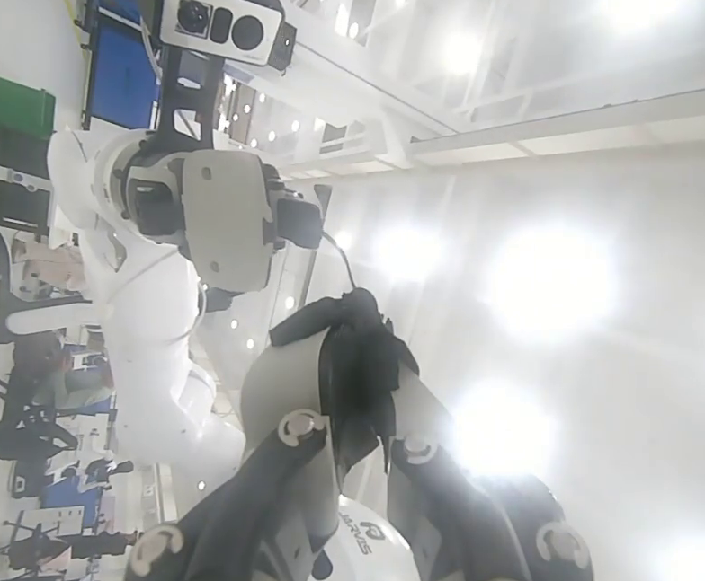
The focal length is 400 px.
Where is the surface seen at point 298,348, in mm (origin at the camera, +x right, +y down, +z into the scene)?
(-18, 21, 131)

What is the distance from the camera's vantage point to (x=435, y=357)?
3.464 metres

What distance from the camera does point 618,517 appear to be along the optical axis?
2005 mm

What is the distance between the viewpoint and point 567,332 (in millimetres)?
2492

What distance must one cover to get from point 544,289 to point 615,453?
103.9cm

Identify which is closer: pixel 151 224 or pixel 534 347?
pixel 151 224

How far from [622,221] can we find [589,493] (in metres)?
1.619

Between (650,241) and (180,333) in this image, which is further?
(650,241)

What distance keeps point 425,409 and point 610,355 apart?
104.38 inches

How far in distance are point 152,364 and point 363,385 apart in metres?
0.377

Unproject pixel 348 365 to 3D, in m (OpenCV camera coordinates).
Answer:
(-0.001, 0.026, 0.133)

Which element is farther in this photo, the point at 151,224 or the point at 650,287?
the point at 650,287

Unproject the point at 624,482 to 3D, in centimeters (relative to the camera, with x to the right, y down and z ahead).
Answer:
(150.8, 107.6, 203.3)

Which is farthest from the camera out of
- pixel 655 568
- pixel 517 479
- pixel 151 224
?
pixel 655 568

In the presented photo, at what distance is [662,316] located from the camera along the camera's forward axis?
207.4cm

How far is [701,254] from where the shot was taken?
2.005 m

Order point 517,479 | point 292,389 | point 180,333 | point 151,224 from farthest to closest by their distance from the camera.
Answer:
point 180,333, point 151,224, point 292,389, point 517,479

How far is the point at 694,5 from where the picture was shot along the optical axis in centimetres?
227.0

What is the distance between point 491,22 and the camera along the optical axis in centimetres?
349.5

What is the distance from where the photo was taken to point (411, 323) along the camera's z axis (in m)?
3.756

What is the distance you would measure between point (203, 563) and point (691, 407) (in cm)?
253.9

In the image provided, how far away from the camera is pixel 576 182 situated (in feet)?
8.772

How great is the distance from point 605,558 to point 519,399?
1017 millimetres
